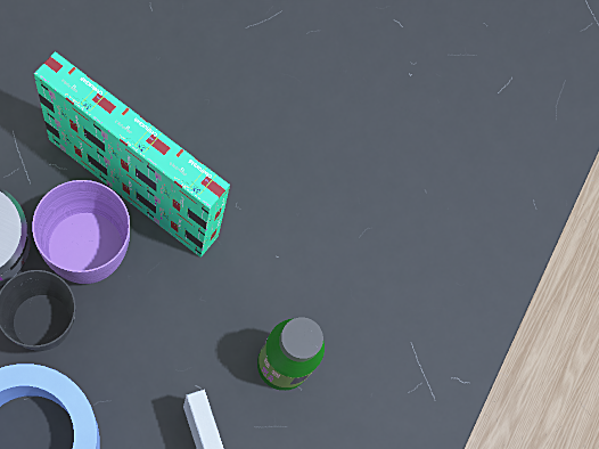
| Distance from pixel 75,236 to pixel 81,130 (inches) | 3.9 |
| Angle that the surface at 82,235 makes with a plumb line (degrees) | 90 |
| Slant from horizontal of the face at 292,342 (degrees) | 0 |
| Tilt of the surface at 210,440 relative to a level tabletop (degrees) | 0 |
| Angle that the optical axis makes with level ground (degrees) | 70 |
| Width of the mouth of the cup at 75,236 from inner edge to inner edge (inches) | 2.8 |
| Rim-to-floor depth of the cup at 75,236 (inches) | 2.2 |
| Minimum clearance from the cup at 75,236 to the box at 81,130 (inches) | 0.7 |
